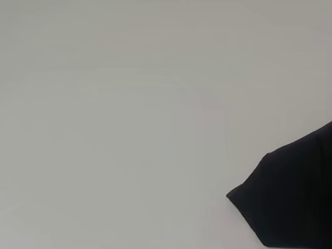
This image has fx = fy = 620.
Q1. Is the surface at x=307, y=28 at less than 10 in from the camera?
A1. no

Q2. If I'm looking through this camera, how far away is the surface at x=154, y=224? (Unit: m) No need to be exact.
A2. 0.45 m

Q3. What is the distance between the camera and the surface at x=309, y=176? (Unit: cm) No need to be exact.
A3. 43 cm

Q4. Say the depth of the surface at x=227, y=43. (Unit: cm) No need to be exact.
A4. 58 cm

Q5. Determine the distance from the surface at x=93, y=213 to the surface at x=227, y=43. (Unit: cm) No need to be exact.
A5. 21 cm

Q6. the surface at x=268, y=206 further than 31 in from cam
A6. no

